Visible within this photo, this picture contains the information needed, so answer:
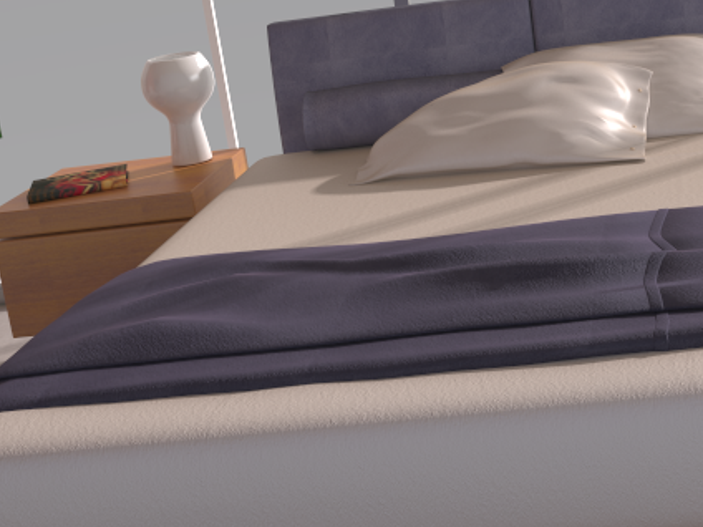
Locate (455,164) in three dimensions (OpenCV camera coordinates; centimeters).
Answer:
(28, -26, 392)

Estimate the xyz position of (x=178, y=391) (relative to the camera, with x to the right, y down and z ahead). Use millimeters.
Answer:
(-300, 222, 2669)

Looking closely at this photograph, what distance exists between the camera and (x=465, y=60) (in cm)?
452

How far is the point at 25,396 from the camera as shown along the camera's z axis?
2.78m

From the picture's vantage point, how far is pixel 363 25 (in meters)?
4.57

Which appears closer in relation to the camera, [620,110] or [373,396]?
[373,396]

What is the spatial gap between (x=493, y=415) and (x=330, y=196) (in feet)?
5.44

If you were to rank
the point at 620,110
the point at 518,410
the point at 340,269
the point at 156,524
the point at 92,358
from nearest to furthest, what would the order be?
the point at 518,410, the point at 156,524, the point at 92,358, the point at 340,269, the point at 620,110

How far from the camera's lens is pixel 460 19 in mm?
4503

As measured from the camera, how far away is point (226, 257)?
3402 mm

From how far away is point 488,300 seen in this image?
2.77 metres

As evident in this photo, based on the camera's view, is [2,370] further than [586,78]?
No

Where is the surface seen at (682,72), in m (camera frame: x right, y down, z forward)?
(0.93, -0.54, 4.06)

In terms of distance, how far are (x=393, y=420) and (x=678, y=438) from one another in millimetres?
457

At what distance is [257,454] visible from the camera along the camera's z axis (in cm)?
245

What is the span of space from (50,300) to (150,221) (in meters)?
0.40

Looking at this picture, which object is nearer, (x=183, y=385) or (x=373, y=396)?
(x=373, y=396)

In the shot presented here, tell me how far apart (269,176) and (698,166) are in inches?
51.7

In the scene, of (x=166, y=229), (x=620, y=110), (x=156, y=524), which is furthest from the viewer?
(x=166, y=229)

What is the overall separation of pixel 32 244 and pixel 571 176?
1.67 meters

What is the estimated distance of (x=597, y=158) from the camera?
3.78m

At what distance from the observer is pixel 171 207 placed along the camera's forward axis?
435 cm

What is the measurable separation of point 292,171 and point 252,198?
0.28 metres
